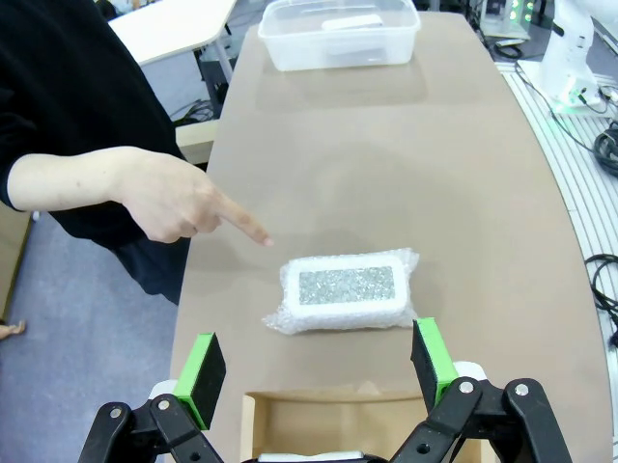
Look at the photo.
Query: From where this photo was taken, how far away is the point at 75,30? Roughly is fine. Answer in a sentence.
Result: The camera sees the point at 75,30 at a depth of 0.38 meters.
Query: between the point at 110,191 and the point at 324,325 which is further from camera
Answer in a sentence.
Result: Of the point at 110,191 and the point at 324,325, the one sitting further away is the point at 324,325.
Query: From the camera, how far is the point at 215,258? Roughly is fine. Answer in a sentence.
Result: Relative to the camera, the point at 215,258 sits at a depth of 0.50 meters.
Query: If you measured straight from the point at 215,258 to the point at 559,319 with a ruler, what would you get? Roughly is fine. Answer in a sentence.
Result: Measured in 3D, the distance from the point at 215,258 to the point at 559,319 is 0.50 meters.
